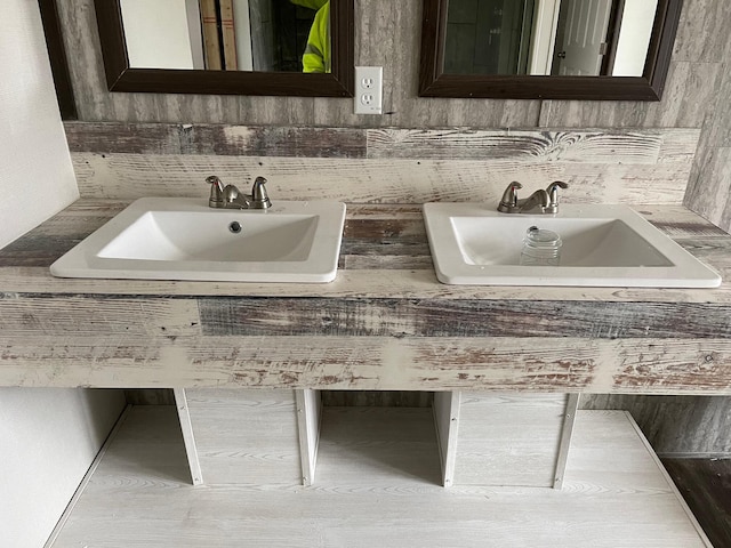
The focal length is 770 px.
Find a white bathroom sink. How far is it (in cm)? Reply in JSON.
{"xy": [581, 248], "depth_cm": 167.3}
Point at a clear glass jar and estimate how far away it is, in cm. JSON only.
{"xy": [540, 248], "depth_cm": 160.9}
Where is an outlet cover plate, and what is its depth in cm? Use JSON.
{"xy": [369, 90], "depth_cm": 170.2}
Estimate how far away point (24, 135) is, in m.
1.600
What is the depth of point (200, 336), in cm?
141.2
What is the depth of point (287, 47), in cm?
166.2
